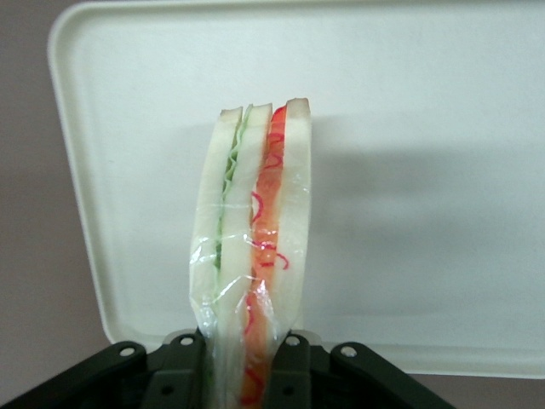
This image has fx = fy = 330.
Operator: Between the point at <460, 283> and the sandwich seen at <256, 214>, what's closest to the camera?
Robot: The sandwich seen at <256, 214>
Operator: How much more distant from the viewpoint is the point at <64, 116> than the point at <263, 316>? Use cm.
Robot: About 12 cm
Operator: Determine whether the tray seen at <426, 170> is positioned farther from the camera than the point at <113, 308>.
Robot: No
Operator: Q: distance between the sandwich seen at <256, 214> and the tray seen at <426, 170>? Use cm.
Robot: About 16 cm
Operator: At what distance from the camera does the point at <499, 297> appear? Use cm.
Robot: About 25 cm
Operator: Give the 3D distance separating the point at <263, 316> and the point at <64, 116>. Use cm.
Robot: About 22 cm
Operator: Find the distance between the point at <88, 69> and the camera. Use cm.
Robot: About 22 cm
